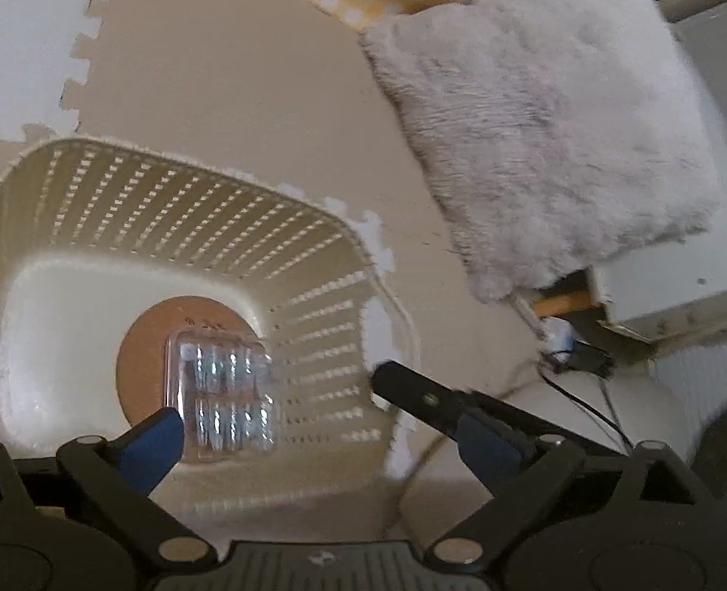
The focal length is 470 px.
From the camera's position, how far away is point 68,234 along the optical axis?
0.202 m

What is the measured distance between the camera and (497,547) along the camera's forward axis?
0.205 ft

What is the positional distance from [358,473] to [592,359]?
0.525 metres

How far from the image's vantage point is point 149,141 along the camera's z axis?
276mm

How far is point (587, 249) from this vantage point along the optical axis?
0.487 m

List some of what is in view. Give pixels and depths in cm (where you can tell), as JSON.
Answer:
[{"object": "fluffy pillow", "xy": [539, 113], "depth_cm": 43.4}, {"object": "clear plastic case", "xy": [222, 399]}, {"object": "cream perforated basket", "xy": [196, 200], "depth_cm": 20.6}, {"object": "round cork coaster", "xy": [148, 350], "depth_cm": 23.0}]

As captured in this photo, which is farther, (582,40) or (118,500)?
(582,40)

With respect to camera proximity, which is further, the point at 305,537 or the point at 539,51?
the point at 539,51

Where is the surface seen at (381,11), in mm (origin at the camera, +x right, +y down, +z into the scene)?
(31, -360, 511)

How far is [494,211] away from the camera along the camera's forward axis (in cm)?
48.5

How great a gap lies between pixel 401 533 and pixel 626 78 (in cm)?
49.1

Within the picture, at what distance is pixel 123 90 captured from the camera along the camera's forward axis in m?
0.268

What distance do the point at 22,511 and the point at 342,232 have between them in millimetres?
207

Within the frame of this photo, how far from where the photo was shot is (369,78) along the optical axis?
0.509 meters

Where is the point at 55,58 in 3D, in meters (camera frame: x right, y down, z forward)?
(-0.202, -0.163, 0.232)

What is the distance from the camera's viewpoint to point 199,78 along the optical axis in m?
0.321

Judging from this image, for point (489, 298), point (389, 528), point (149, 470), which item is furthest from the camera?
point (489, 298)

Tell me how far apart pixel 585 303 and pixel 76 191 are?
25.53 inches
